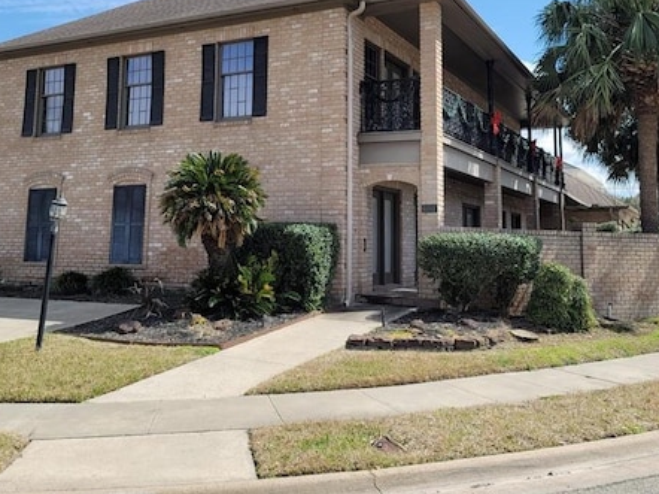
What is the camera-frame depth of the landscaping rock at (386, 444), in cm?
560.2
